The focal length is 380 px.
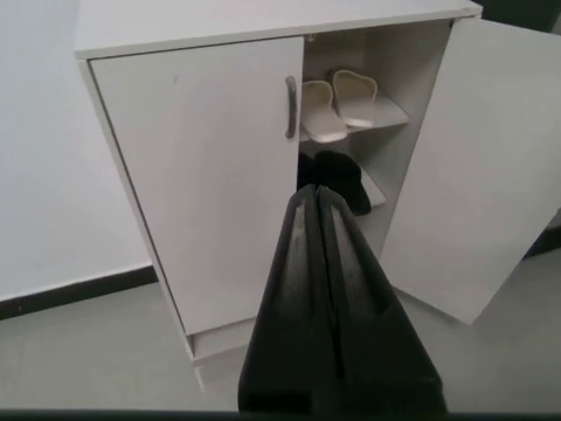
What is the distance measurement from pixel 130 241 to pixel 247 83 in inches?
27.74

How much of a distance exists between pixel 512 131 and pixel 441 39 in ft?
0.629

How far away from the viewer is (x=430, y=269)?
908mm

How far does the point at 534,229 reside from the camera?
0.707 meters

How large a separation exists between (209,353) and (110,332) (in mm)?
297

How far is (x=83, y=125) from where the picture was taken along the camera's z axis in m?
0.789

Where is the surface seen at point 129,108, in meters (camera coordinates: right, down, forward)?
(-0.185, -0.125, 0.470)

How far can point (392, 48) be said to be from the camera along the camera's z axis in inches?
30.66

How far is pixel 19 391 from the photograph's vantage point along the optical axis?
97.3 cm

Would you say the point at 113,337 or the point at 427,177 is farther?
the point at 113,337

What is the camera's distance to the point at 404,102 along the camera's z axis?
76.6 cm

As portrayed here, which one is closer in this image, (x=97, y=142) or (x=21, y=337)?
(x=97, y=142)

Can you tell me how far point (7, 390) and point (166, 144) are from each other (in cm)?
89.3

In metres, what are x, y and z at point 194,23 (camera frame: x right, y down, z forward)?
(-0.103, -0.224, 0.462)

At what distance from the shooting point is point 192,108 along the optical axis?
19.75 inches

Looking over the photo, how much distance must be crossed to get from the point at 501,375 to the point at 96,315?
117.5 centimetres

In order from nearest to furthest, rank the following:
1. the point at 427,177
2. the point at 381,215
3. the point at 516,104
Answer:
the point at 516,104 → the point at 427,177 → the point at 381,215

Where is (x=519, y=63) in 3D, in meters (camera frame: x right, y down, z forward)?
(0.349, -0.215, 0.555)

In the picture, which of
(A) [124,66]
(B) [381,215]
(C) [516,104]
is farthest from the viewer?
(B) [381,215]

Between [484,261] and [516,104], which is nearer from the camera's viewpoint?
[516,104]

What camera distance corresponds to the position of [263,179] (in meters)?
0.637

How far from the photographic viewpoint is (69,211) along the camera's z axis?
922 mm

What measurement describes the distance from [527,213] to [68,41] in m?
0.875
